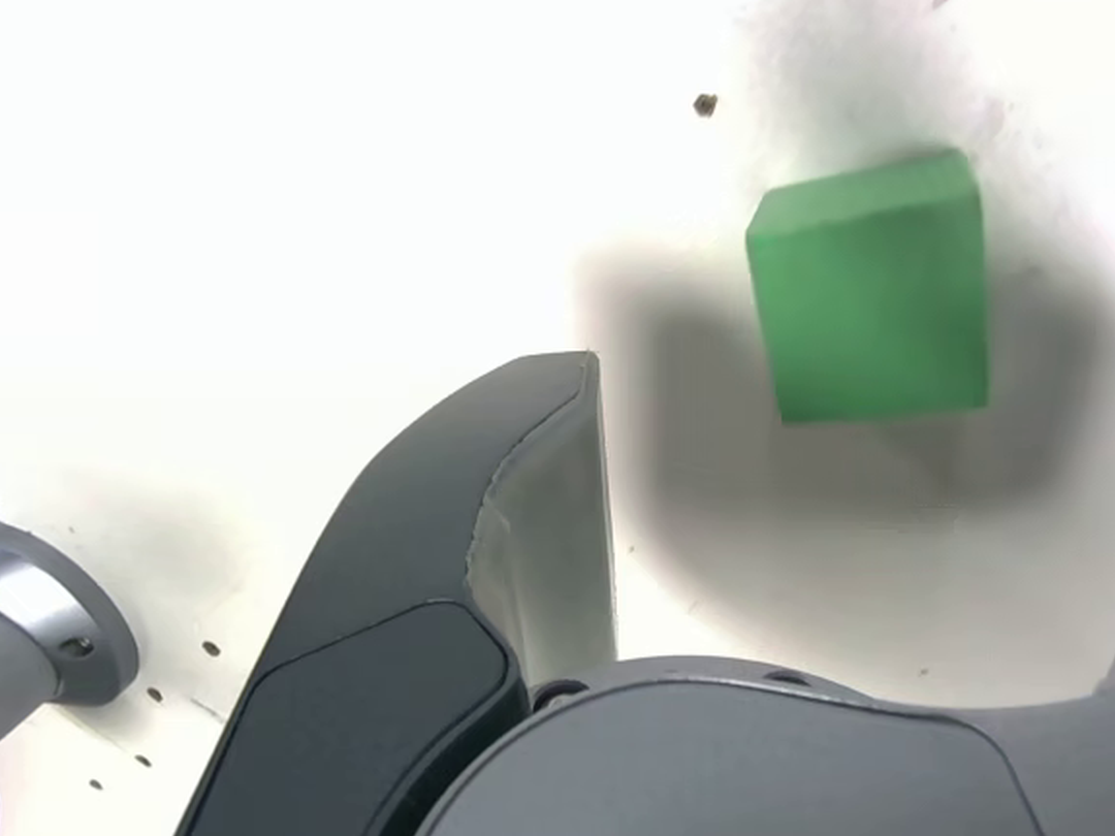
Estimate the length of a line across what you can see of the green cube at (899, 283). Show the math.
Real size ≈ 3.9 cm
Opposite edges: (755, 300), (986, 274)
Size in pixels = sqrt((986 - 755)^2 + (300 - 274)^2) = 232 px
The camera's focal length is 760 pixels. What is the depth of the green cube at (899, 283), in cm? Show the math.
Depth = focal length * real size / size in pixels = 760 * 3.9 / 232 = 12.8 cm
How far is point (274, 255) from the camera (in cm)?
22.2
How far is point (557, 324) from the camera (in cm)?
20.5
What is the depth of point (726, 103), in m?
0.165
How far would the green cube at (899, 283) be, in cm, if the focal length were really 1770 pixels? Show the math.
Depth = focal length * real size / size in pixels = 1770 * 3.9 / 232 = 29.8 cm
